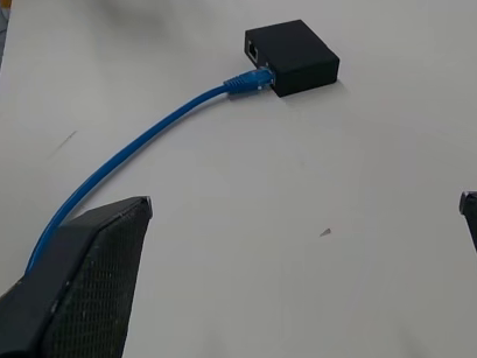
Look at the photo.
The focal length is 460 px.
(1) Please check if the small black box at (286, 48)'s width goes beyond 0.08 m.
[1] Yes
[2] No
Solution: [2] No
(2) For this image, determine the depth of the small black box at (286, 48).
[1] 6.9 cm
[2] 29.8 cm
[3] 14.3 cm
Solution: [2] 29.8 cm
